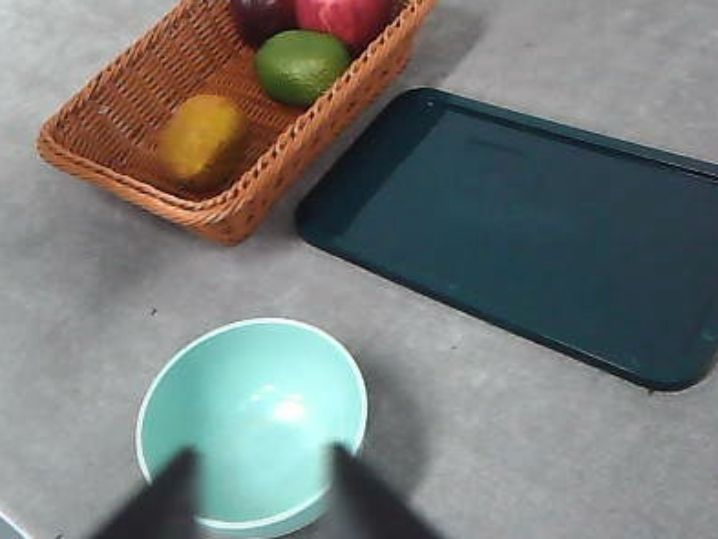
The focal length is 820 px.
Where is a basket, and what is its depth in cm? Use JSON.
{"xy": [101, 137], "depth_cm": 63.0}
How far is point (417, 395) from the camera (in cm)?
46.2
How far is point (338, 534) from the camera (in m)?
0.10
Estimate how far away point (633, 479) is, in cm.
40.4
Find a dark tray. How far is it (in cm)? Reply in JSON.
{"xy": [616, 253], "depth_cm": 48.6}
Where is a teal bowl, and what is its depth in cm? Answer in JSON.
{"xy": [258, 393], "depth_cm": 46.3}
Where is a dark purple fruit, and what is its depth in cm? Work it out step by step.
Position in the image: (263, 0)
Opposite edges: (230, 4), (294, 8)
Span in the image = sqrt((294 - 230)**2 + (8 - 4)**2) = 64 px
Actual span ~ 5.2 cm
Distance from the camera = focal length * actual span / span in the image = 820 * 5.2 / 64 = 66.6 cm
